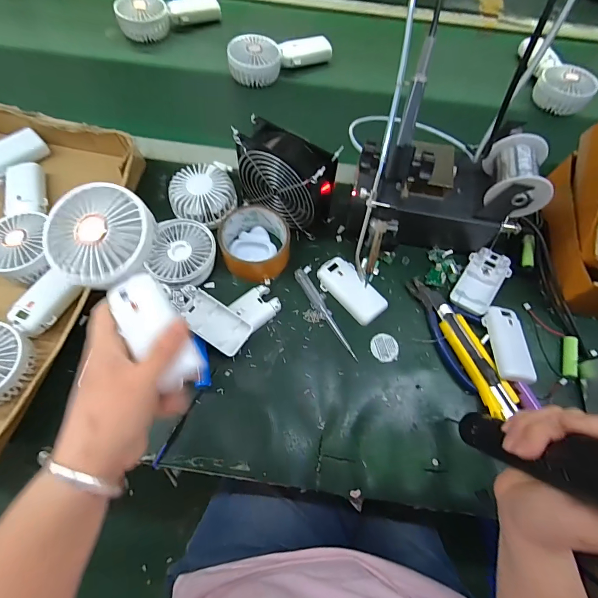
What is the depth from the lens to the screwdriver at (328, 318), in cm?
44.5
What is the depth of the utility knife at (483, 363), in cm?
42.3
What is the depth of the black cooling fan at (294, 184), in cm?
45.8
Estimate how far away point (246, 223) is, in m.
0.44
